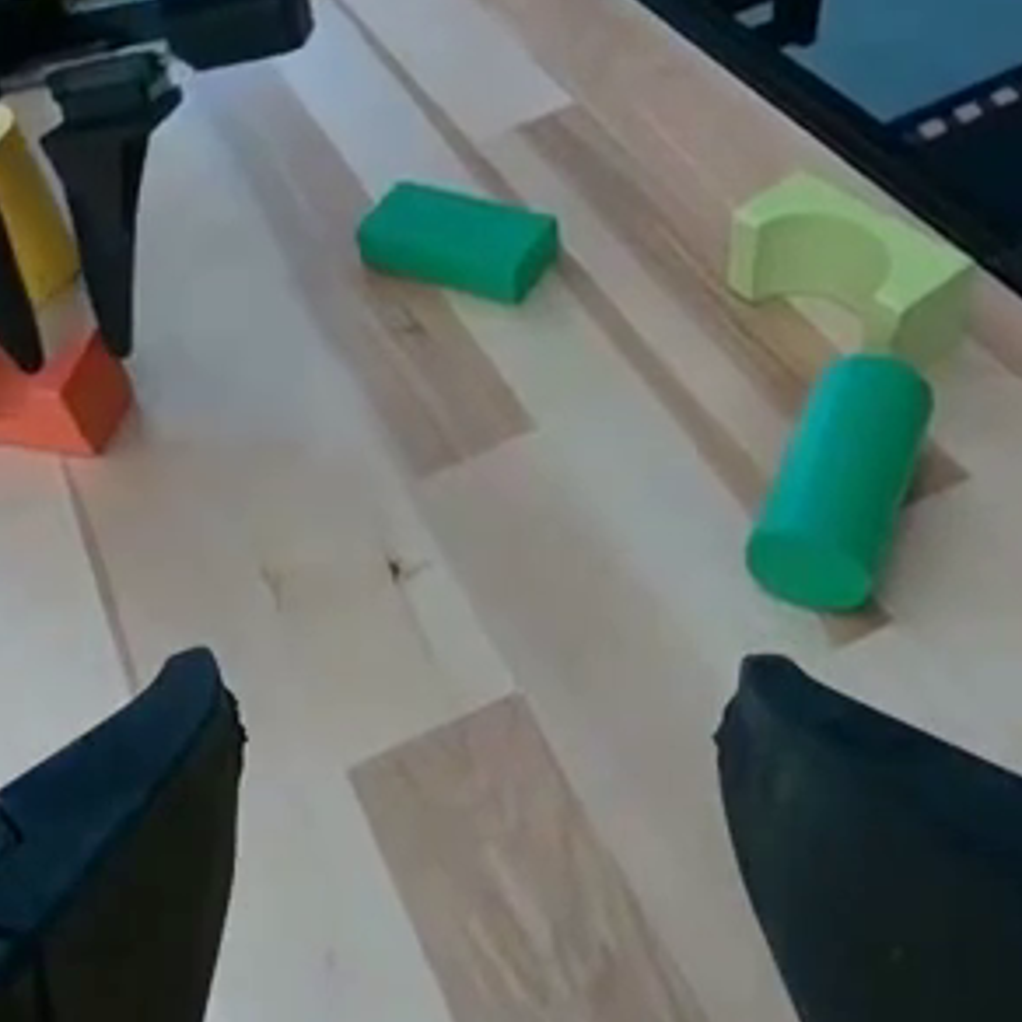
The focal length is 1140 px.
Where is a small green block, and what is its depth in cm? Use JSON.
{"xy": [460, 236], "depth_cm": 36.2}
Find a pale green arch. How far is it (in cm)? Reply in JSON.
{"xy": [852, 257], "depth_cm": 31.7}
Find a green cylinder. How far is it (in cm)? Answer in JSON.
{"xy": [841, 477], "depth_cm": 26.5}
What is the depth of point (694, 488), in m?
0.303
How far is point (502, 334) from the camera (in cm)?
35.3
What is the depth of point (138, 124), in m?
0.296
